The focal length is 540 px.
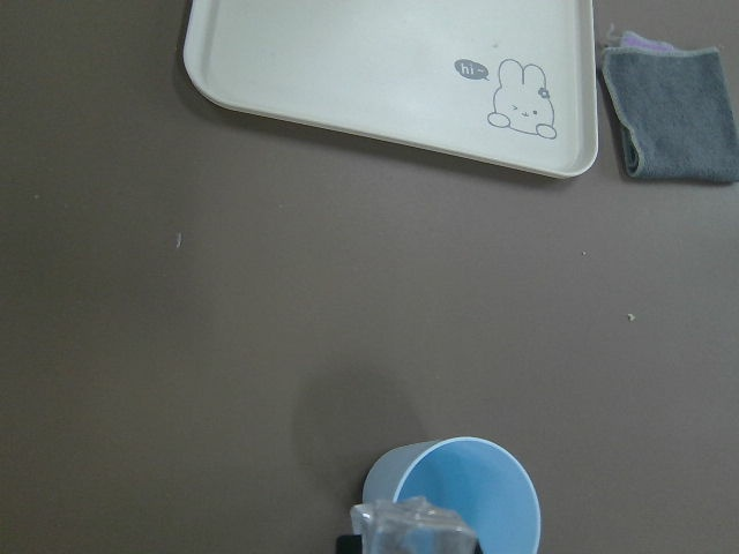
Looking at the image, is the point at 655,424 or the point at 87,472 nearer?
the point at 87,472

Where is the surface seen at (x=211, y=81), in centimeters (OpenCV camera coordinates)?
(-10.2, -12.9, 34.7)

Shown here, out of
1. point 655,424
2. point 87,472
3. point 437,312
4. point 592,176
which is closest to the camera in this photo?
point 87,472

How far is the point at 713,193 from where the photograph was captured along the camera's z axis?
45.3cm

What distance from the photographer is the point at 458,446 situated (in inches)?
10.73

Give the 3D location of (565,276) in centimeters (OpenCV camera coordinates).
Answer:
(14.2, -0.3, 39.3)

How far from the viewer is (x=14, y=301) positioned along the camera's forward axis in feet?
0.949

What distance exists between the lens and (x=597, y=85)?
44.5 centimetres

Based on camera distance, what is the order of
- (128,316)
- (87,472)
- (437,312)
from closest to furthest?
(87,472) < (128,316) < (437,312)

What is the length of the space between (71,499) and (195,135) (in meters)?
0.218

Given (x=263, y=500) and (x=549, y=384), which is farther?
(x=549, y=384)

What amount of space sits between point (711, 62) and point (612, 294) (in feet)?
0.820

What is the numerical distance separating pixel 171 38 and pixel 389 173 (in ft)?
0.546

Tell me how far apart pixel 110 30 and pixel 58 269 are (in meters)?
0.157

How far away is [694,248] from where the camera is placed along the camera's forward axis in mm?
434

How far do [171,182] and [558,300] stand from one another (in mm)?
273

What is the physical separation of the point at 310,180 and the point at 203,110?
80 millimetres

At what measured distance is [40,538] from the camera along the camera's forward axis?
26.8 centimetres

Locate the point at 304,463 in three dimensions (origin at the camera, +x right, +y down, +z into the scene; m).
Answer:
(-0.038, 0.107, 0.312)

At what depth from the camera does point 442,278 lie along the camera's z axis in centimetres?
36.4

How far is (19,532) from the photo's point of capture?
0.874 feet

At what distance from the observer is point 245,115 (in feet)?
1.150

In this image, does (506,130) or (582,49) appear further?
(582,49)
